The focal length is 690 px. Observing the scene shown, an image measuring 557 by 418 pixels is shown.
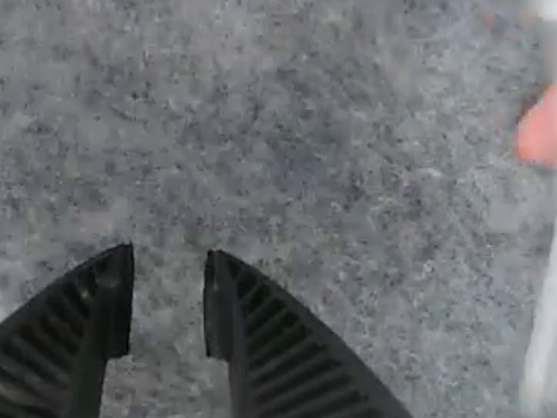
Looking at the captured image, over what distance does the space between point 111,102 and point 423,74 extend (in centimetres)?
7.5

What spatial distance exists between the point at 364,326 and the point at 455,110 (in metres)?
0.056

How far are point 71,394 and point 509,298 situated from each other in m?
0.113

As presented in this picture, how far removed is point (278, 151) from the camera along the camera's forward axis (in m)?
0.157

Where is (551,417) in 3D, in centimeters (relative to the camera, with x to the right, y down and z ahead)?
(6.2, 4.7, 17.1)

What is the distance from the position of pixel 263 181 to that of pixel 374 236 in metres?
0.029

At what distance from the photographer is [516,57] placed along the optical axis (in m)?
0.178

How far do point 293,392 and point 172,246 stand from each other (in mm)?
57

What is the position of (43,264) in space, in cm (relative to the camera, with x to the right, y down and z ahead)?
(-4.8, 1.1, 14.0)

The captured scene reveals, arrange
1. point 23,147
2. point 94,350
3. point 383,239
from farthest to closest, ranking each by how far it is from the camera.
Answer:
point 383,239, point 23,147, point 94,350

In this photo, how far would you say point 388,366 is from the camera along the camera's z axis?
160mm

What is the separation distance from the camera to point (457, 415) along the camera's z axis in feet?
0.536

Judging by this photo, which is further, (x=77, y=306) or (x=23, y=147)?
(x=23, y=147)

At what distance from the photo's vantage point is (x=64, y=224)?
5.58 inches

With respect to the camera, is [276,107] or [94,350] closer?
[94,350]

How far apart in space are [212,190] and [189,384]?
4.1 centimetres

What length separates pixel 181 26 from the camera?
15.3cm

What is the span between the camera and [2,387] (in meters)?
0.091

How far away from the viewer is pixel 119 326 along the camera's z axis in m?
0.115

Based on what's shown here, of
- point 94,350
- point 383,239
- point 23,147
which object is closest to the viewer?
point 94,350

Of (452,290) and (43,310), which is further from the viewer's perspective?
(452,290)

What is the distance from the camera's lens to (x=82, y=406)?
9.5 centimetres

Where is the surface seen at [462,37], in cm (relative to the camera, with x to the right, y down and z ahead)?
(4.5, -4.2, 17.4)
